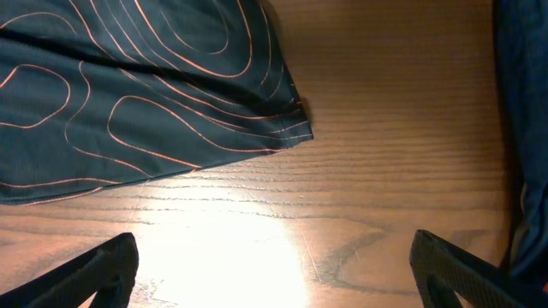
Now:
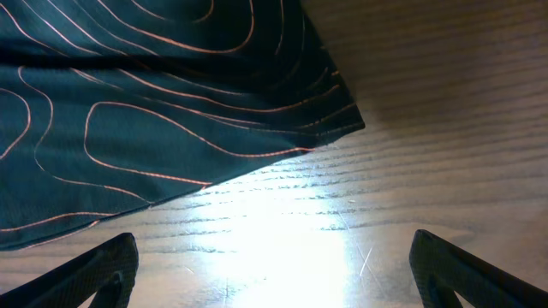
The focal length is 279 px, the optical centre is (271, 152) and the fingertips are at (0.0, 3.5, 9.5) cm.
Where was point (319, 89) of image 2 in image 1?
[287, 110]
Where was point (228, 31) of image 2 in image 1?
[232, 63]
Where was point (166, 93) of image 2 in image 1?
[182, 96]
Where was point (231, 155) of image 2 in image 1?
[219, 148]
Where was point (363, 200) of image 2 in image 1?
[309, 196]
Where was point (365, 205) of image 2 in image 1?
[310, 201]
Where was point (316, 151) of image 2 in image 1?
[280, 153]
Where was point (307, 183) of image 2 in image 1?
[270, 178]
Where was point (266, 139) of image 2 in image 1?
[246, 140]
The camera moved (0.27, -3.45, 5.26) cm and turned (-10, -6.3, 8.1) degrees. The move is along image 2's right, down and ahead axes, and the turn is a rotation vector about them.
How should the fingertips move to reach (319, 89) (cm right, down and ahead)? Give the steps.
In image 1: (287, 110)
Lens distortion: small
With the camera's turn undone = (287, 110) rotated by (10, 6.3, -8.1) degrees = (309, 53)
Parallax in y = 53 - 89 = -36 px
Pixels from centre = 53 - 152 = -99 px
Depth = (focal length * move down - pixels from centre * move ahead) / parallax = (279 * (-3.45) - (-99) * 5.26) / (-36) = (-962.55 - (-520.74)) / (-36) = -441.81 / (-36) = 12.3 cm
Right of the camera = (x - centre x) * depth / focal length = (319 - 271) * 12.3 / 279 = 2.1 cm
Down from the camera = (y - centre y) * depth / focal length = (89 - 152) * 12.3 / 279 = -2.8 cm
Offset = (right, down, depth) - fingertips = (2.1, -2.8, 12.3) - (0.0, 3.5, 9.5) = (2.1, -6.3, 2.8) cm
If I closed now, would that point be between the fingertips? no
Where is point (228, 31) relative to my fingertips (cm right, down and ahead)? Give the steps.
In image 1: (232, 63)
Lens distortion: small
With the camera's turn undone = (232, 63) rotated by (10, 6.3, -8.1) degrees = (245, 12)
Parallax in y = 12 - 31 = -19 px
Pixels from centre = 12 - 152 = -140 px
Depth = (focal length * move down - pixels from centre * move ahead) / parallax = (279 * (-3.45) - (-140) * 5.26) / (-19) = (-962.55 - (-736.4)) / (-19) = -226.15 / (-19) = 11.9 cm
Right of the camera = (x - centre x) * depth / focal length = (228 - 271) * 11.9 / 279 = -1.8 cm
Down from the camera = (y - centre y) * depth / focal length = (31 - 152) * 11.9 / 279 = -5.2 cm
Offset = (right, down, depth) - fingertips = (-1.8, -5.2, 11.9) - (0.0, 3.5, 9.5) = (-1.8, -8.7, 2.4) cm
If I closed now, would that point be between the fingertips? no
